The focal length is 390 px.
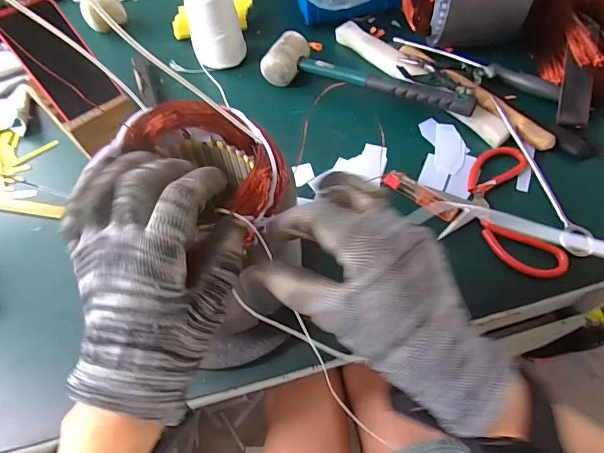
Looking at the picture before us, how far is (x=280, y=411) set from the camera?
54.0 cm

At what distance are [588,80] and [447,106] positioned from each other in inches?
6.53

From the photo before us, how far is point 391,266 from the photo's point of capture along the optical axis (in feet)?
0.641

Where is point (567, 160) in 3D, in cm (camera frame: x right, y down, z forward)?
(31.3, -7.7, 46.1)

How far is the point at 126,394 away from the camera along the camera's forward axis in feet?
0.618

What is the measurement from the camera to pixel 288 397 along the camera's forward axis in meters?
0.545

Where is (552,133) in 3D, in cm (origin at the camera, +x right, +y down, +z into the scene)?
(29.4, -10.9, 46.0)

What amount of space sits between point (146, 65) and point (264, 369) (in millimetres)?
477

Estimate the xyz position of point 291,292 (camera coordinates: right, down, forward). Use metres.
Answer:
(-0.006, 0.037, 0.220)

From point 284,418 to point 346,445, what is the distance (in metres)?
0.091

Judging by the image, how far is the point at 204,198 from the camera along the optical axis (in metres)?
0.216

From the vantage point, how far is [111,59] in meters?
0.670

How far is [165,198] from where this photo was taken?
207mm

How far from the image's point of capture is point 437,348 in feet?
0.657

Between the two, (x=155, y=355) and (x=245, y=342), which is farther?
(x=245, y=342)

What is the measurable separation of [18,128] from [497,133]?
24.46 inches

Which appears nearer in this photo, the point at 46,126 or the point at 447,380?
the point at 447,380

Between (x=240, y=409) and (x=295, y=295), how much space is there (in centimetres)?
88.6

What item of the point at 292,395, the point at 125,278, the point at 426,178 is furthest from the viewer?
the point at 292,395

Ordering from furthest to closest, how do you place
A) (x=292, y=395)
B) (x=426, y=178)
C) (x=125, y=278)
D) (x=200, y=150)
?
1. (x=292, y=395)
2. (x=426, y=178)
3. (x=200, y=150)
4. (x=125, y=278)

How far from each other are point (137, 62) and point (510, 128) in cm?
52.8

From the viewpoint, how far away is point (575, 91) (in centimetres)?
46.9
